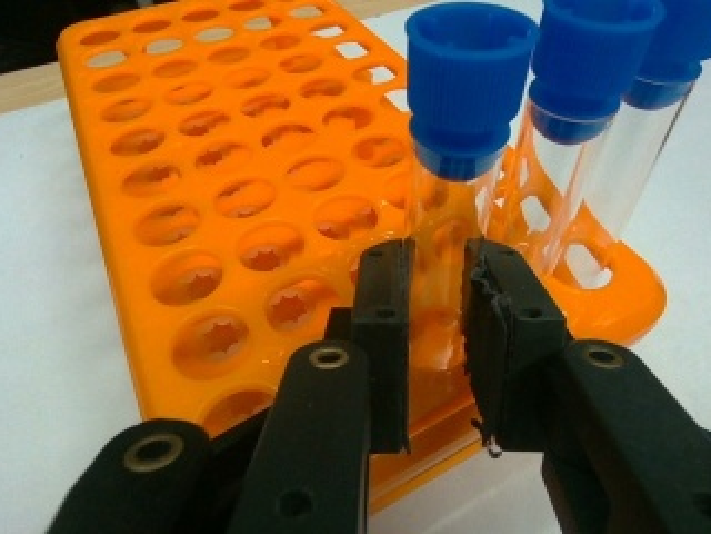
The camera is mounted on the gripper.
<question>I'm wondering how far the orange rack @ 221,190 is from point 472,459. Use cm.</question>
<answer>10.9 centimetres.</answer>
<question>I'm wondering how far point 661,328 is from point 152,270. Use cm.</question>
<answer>16.5 centimetres.</answer>
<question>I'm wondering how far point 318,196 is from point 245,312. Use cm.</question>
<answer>4.4 centimetres.</answer>
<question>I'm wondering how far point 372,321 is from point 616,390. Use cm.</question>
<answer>3.5 centimetres.</answer>
